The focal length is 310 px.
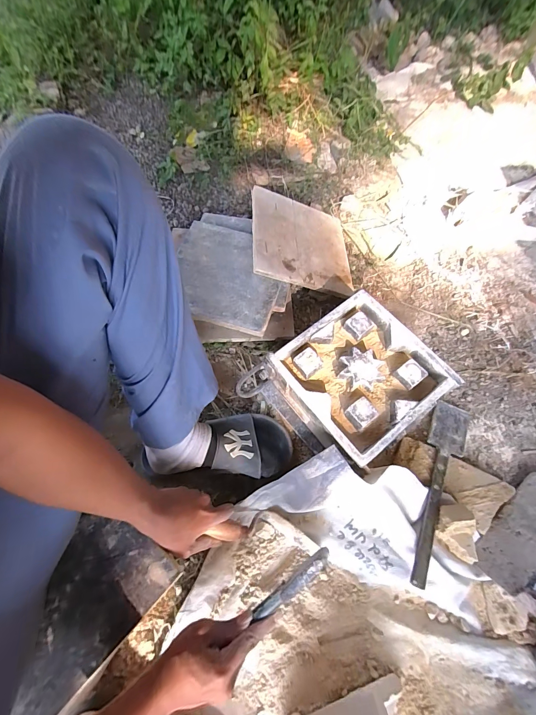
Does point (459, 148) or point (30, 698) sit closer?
point (30, 698)

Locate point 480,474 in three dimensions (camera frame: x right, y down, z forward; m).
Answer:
(0.380, 0.211, 0.558)

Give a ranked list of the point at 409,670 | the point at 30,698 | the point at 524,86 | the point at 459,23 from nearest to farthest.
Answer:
the point at 30,698, the point at 409,670, the point at 524,86, the point at 459,23

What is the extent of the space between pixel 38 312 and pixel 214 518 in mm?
361

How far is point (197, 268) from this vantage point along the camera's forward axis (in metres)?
0.683

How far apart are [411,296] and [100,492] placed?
72.8 cm

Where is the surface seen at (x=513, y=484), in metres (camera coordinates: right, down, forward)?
(0.447, 0.232, 0.568)

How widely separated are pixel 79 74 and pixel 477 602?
5.131 ft

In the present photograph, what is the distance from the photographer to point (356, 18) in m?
1.011

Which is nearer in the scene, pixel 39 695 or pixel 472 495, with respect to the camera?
pixel 39 695

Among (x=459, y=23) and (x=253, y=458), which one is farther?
(x=459, y=23)

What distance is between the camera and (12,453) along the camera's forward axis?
0.246 metres

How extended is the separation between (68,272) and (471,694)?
2.548ft

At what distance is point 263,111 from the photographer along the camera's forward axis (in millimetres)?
910

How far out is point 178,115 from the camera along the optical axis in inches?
34.59

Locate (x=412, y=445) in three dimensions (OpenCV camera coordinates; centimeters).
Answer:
(27.3, 16.7, 58.8)

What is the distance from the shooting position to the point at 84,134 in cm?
27.2

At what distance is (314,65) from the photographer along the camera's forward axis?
889 millimetres

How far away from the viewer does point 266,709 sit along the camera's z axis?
0.443 m

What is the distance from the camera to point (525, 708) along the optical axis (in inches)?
17.64

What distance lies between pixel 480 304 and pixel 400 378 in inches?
14.57

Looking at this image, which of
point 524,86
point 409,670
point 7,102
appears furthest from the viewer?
point 524,86

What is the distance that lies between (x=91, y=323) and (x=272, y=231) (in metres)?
0.463
